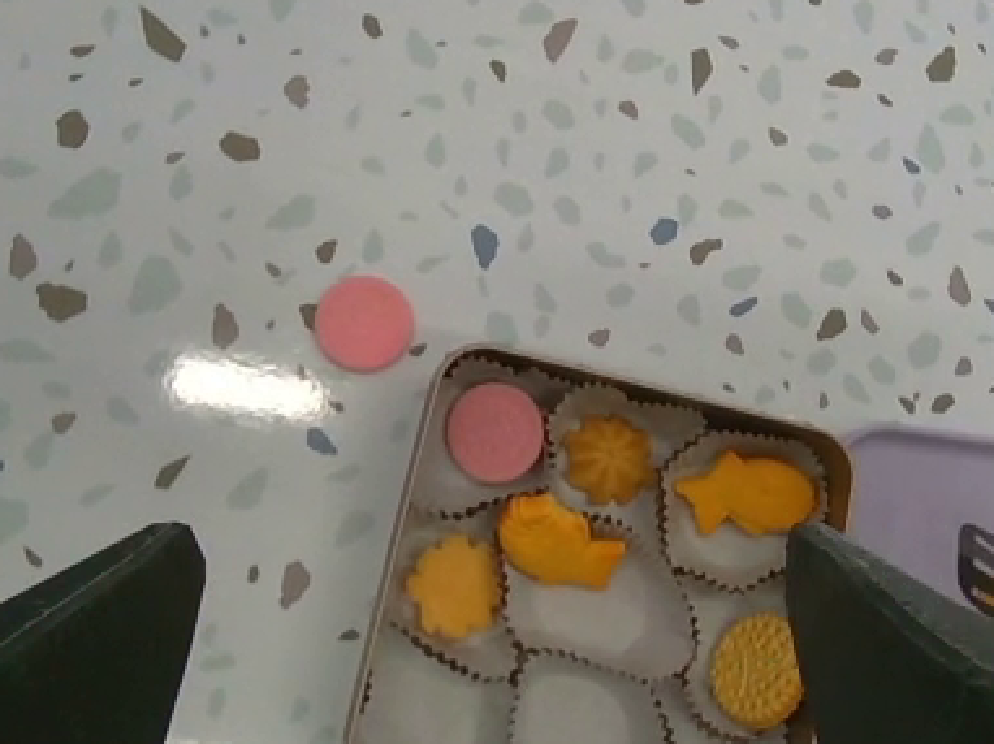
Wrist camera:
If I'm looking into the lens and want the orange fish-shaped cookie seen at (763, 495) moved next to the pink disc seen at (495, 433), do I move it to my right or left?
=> right
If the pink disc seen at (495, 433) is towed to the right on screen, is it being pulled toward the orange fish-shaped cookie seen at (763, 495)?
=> yes
